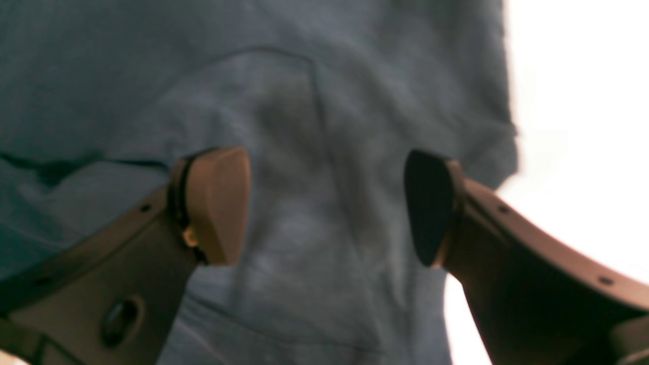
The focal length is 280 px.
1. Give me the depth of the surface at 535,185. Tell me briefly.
About 0.187 m.
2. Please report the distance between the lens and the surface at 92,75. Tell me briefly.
The depth is 0.190 m.
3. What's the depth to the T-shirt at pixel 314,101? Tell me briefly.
It's 0.185 m away.
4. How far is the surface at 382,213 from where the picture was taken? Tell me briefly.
0.187 m, roughly.
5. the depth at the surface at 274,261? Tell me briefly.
I'd say 0.192 m.
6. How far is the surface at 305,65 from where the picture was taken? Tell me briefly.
I'd estimate 0.184 m.
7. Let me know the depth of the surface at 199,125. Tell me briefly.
The surface at 199,125 sits about 0.188 m away.
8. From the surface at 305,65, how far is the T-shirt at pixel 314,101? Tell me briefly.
It's about 0.024 m.
